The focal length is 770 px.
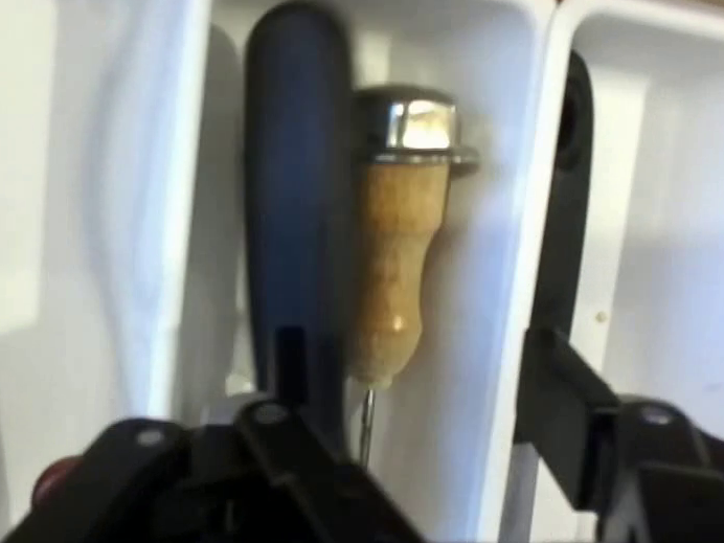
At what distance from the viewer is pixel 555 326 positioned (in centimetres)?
24.4

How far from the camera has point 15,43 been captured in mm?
193

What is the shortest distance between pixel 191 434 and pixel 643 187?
0.208m

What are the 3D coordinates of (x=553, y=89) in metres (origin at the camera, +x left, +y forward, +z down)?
(-0.049, 0.206, -0.047)

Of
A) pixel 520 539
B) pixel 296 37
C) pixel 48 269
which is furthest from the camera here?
pixel 520 539

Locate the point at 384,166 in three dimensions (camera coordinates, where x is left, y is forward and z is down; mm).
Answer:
(-5, 198, -27)

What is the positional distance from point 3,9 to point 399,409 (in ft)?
0.509

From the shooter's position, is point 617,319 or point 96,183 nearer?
point 96,183

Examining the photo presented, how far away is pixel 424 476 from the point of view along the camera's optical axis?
0.724 feet

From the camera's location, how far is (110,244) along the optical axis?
212mm

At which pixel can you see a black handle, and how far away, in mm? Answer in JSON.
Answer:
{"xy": [293, 196], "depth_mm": 175}

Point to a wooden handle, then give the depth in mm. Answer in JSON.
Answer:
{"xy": [399, 259], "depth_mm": 204}

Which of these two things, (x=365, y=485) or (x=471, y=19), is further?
(x=471, y=19)

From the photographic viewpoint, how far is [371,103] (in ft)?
0.652

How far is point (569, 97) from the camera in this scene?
0.756ft

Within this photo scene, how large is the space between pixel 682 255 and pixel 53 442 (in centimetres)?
21.3

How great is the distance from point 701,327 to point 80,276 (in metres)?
0.203

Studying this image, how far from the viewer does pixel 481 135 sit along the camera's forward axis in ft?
0.698

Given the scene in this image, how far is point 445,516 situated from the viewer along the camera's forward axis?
0.214m
